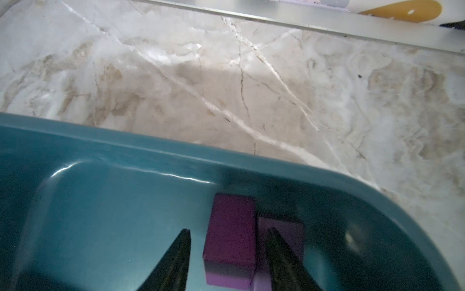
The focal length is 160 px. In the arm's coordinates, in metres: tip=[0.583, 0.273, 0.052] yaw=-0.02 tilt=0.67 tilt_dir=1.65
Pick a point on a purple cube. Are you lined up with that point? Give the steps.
Purple cube: at (230, 240)
Spot straight below the gripper: (230, 237)
Error right in the image ≈ 0.000 m
Error up in the image ≈ -0.002 m
Image right, in the arm's axes = (cos(yaw), sin(yaw)) = (cos(-0.02), sin(-0.02)) = (1.000, -0.020)
Image up, in the arm's axes = (-sin(yaw), cos(yaw)) = (0.020, 1.000)
Move = error right × image right + error up × image up = 0.000 × (1.000, -0.020) + (-0.002) × (0.020, 1.000) = (0.000, -0.002) m
Target = tip + move = (0.583, 0.273) + (0.000, -0.002) = (0.583, 0.271) m
Length of the move = √(0.000² + (-0.002)²) = 0.002 m
Lined up (within 0.02 m)? 0.002 < 0.02, so yes
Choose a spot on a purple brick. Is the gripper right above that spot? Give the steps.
Purple brick: at (291, 229)
Spot straight below the gripper: (230, 237)
Error right in the image ≈ 0.038 m
Error up in the image ≈ 0.003 m
Image right, in the arm's axes = (cos(yaw), sin(yaw)) = (cos(-0.02), sin(-0.02)) = (1.000, -0.020)
Image up, in the arm's axes = (-sin(yaw), cos(yaw)) = (0.020, 1.000)
Move = error right × image right + error up × image up = 0.038 × (1.000, -0.020) + 0.003 × (0.020, 1.000) = (0.038, 0.002) m
Target = tip + move = (0.583, 0.273) + (0.038, 0.002) = (0.621, 0.275) m
Length of the move = √(0.038² + 0.002²) = 0.038 m
Lined up (within 0.02 m)? 0.038 ≥ 0.02, so no
